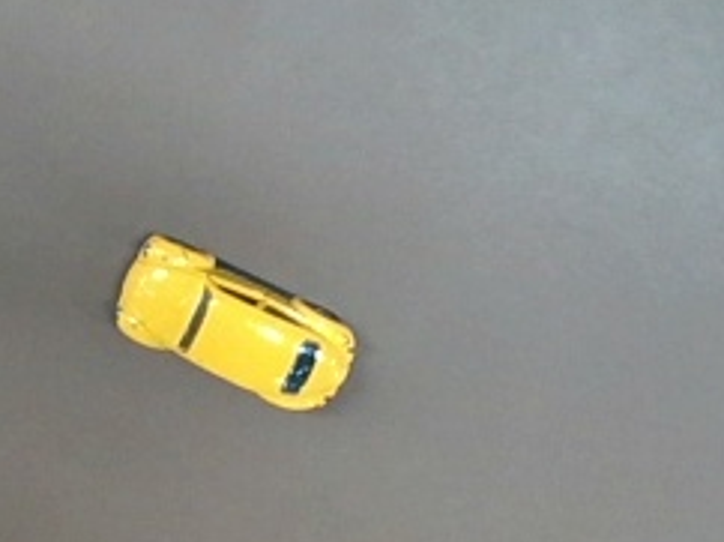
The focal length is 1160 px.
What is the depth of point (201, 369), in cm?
53.5
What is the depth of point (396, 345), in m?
0.526
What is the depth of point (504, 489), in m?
0.538
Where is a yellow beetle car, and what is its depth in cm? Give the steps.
Position in the image: (192, 306)
Endpoints: (126, 275), (345, 378)
Apparent span = sqrt((345 - 126)^2 + (378 - 275)^2) = 242 px
True span ≈ 10.4 cm
Distance from the camera = focal length * true span / apparent span = 1160 * 10.4 / 242 = 49.9 cm
